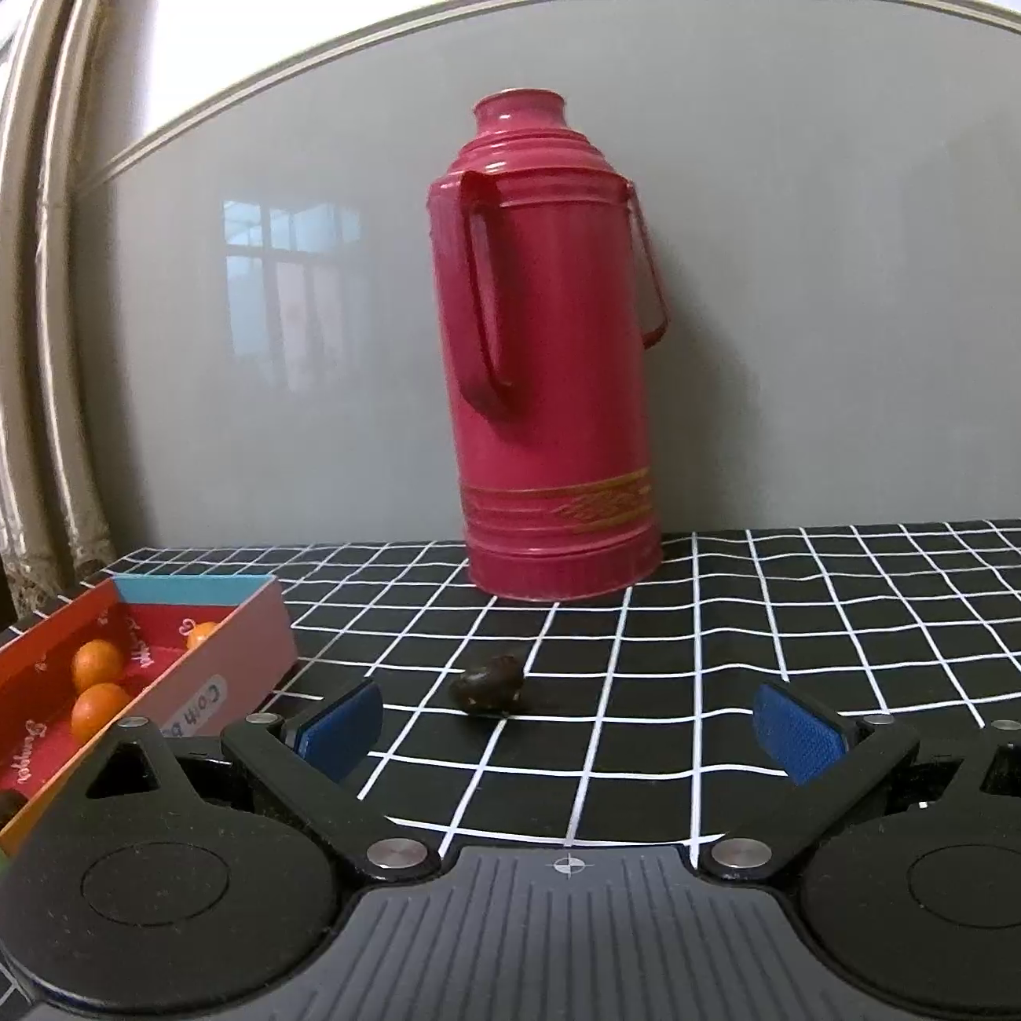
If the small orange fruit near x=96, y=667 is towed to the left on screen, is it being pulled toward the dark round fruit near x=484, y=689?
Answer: no
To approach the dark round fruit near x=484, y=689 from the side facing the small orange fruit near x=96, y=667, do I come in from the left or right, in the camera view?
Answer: left
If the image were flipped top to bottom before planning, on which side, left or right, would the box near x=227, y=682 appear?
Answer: left
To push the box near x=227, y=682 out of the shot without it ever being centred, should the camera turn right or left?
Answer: right
